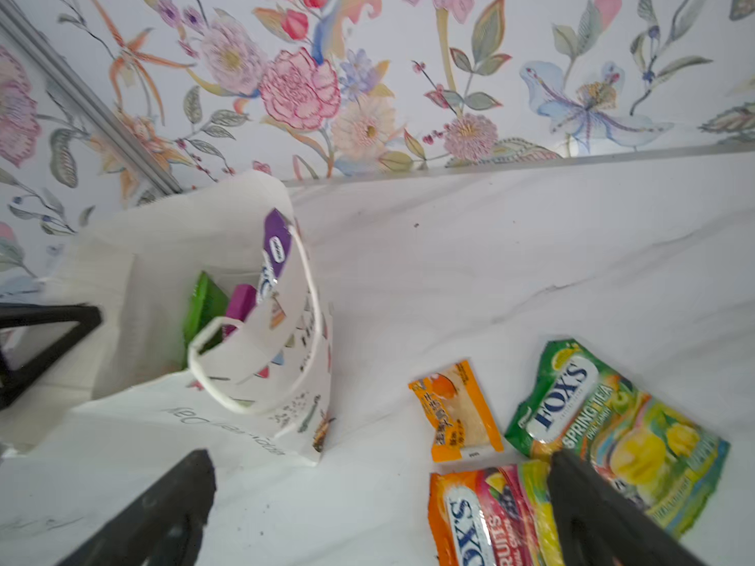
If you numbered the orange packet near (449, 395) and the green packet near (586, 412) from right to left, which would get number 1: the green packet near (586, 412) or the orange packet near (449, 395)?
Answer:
The green packet.
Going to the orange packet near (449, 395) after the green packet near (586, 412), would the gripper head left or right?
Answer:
Left.
